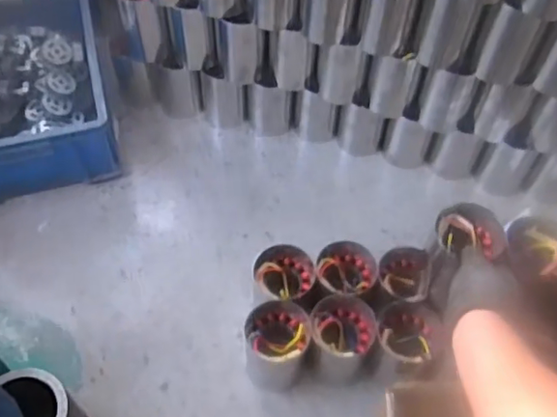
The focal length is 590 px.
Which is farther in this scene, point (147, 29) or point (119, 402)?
point (147, 29)

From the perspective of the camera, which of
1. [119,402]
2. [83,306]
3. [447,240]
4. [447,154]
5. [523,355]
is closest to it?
[523,355]

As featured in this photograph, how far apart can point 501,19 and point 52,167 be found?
73.6cm

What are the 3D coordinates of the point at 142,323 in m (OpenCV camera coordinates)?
(-0.218, 0.187, 0.939)

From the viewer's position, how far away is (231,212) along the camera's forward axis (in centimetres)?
105.2

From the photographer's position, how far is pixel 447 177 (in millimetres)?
1114

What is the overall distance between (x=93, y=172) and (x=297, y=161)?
14.55 inches

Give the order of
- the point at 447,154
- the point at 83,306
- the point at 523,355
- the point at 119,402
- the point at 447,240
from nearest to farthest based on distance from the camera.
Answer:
1. the point at 523,355
2. the point at 447,240
3. the point at 119,402
4. the point at 83,306
5. the point at 447,154

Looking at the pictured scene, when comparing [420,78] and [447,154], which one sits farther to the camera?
[447,154]

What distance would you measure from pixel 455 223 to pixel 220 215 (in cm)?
43.4

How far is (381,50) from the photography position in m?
0.935

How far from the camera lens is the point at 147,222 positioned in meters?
1.035

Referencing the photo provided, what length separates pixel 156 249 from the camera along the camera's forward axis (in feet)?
3.313

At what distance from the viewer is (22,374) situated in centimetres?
72.2

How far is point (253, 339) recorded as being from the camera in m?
0.806

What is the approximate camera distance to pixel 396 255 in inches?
35.32

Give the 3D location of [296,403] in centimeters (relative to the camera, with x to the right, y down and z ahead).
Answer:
(2.7, 29.4, 87.1)

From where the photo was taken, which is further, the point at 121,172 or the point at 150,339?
the point at 121,172

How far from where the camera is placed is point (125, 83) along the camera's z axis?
1148mm

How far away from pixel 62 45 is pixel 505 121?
2.608 ft

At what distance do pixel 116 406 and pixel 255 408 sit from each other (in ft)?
0.664

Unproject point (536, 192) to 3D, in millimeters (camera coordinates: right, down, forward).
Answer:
(474, -28, 1079)

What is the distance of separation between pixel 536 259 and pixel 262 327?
38.1cm
